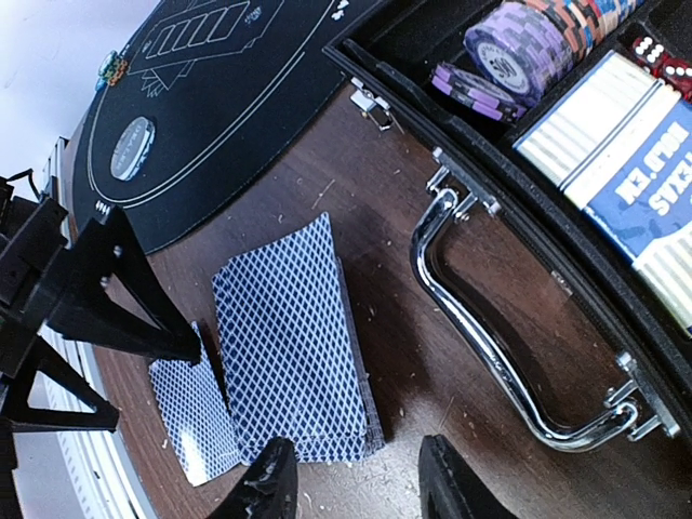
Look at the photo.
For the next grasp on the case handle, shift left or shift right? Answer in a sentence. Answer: For alignment with the case handle, the direction of travel is right.
